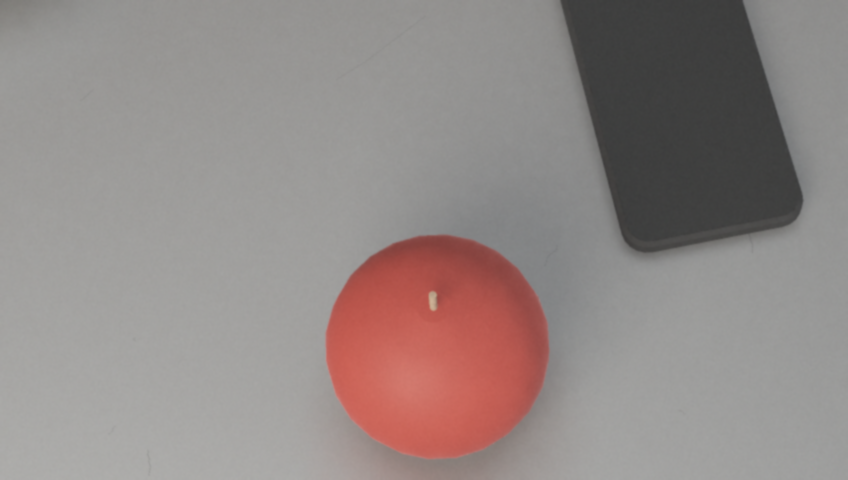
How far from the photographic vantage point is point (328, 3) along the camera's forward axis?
77.2cm

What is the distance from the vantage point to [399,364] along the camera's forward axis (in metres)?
0.635

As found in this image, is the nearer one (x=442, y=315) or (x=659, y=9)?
(x=442, y=315)

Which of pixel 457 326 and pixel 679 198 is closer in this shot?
pixel 457 326

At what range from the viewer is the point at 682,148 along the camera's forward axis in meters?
0.729

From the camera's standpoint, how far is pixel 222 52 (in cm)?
76.5

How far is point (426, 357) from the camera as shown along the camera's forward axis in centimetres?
63.3

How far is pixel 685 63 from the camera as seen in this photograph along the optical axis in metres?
0.745

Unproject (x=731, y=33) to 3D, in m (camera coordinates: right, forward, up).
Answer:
(0.120, 0.749, 0.081)

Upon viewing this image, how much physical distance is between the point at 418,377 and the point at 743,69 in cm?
20.0

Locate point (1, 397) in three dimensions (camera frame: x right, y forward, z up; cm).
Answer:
(-15.6, 70.8, -5.8)

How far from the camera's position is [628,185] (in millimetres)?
724

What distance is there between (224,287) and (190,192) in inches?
1.68

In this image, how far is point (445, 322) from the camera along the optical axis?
63.5cm

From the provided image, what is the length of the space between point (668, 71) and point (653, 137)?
30 millimetres

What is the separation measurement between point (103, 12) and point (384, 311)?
21.2 cm

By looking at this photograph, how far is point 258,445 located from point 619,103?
0.625 ft

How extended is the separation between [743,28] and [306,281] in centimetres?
19.8

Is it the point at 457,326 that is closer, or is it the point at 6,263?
the point at 457,326

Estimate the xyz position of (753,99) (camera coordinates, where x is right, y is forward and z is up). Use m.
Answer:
(0.126, 0.737, 0.054)

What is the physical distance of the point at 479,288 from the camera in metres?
0.642
